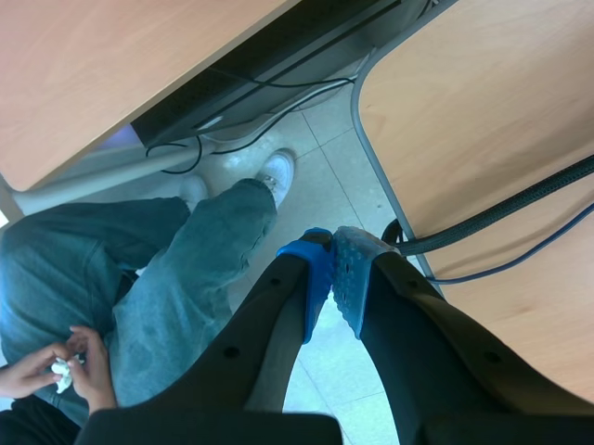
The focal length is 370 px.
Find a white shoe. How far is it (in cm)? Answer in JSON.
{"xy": [277, 171], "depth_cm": 110.2}
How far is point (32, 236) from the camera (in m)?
0.796
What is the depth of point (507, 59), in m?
0.310
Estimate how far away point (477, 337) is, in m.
0.072
